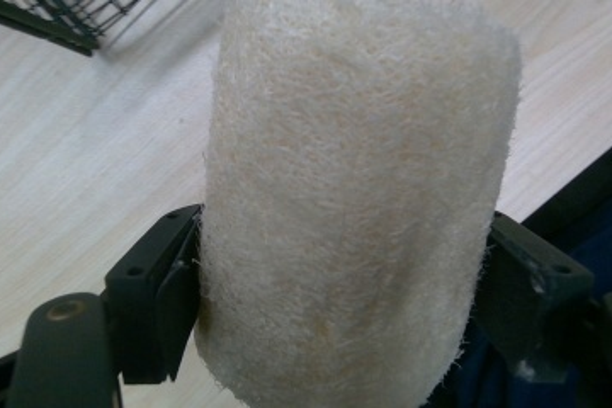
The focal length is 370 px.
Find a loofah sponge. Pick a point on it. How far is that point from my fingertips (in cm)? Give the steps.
Where the fingertips would meet: at (325, 228), depth ≈ 11.4 cm
Loofah sponge: at (368, 85), depth ≈ 5.4 cm
Forward = object depth - fingertip depth = 5.4 - 11.4 = -6.0 cm
Right of the fingertips ≈ 0.1 cm
Down from the fingertips ≈ -2.5 cm
Total distance = √(forward² + right² + down²) = √((-6.0)² + 0.1² + (-2.5)²) = 6.5 cm
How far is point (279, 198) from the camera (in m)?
0.06
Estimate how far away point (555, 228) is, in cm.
26.0
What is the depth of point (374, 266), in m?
0.06
